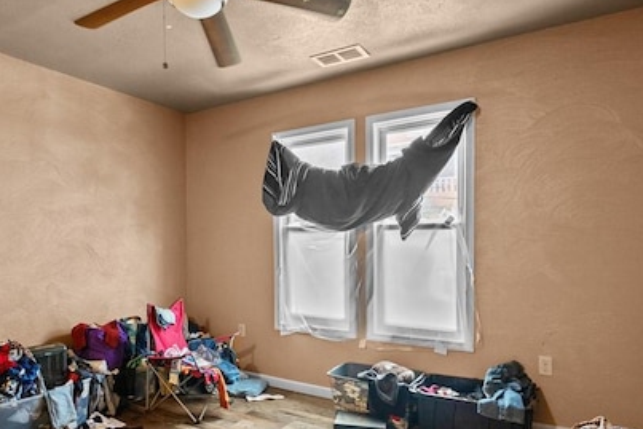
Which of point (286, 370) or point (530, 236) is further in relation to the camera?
point (286, 370)

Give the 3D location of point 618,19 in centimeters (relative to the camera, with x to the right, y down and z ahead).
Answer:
(168, -110, 299)

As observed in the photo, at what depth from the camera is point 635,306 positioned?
2.85 meters

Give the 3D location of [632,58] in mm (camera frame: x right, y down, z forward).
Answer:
(1743, -867, 2942)

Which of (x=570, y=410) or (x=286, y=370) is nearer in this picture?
(x=570, y=410)

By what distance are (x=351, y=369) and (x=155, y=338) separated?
1574mm

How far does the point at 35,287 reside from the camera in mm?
3091

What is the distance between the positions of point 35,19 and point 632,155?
3.57 meters

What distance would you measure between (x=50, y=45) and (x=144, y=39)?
66cm

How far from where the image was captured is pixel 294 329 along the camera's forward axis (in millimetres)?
3877

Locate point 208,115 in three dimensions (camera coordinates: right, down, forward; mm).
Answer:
(-1135, -956, 4460)

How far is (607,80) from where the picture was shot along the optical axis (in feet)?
9.83

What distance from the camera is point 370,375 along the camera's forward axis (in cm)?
317

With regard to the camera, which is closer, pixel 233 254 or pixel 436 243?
pixel 436 243

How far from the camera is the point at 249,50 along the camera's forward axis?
3.19m

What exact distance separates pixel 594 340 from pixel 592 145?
1.18 metres

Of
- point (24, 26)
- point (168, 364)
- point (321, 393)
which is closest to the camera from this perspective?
point (24, 26)

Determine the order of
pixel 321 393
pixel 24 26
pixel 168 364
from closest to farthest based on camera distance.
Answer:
pixel 24 26
pixel 168 364
pixel 321 393

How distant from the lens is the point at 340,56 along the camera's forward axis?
134 inches

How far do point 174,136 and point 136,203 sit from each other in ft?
2.80

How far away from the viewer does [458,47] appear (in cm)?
337

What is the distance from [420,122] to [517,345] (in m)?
1.70

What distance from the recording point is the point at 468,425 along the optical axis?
2825 millimetres
